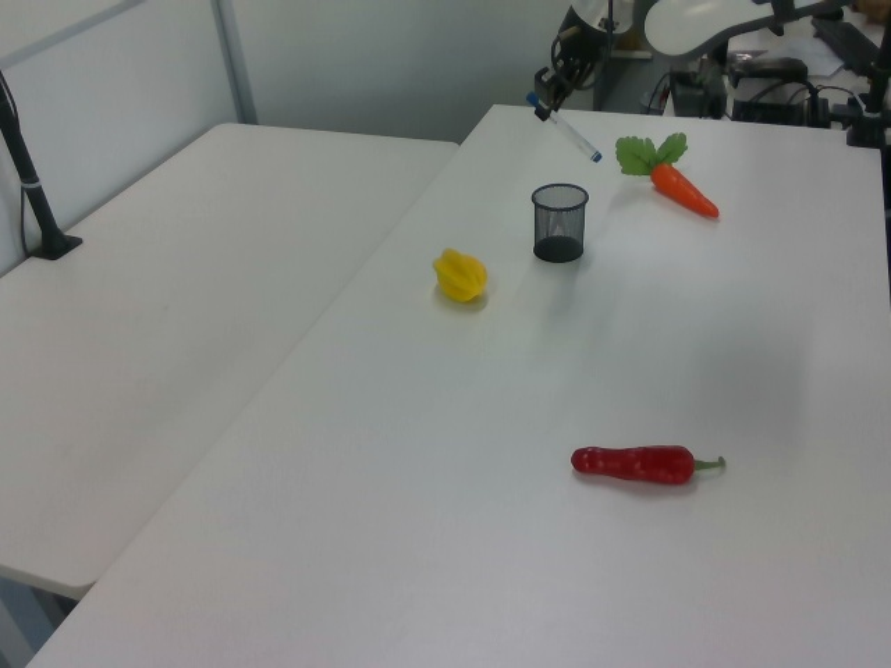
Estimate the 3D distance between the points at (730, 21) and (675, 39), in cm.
5.8
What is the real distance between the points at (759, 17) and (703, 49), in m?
0.067
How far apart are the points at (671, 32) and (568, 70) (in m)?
0.224
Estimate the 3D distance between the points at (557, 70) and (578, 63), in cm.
3.6
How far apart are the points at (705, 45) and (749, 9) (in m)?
0.059
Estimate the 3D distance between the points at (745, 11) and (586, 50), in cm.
24.3
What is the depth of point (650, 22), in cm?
93.9
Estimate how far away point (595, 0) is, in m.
1.041
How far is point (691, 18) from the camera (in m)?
0.917
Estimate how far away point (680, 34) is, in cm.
93.0
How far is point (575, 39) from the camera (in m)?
1.097
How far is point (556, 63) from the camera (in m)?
1.135
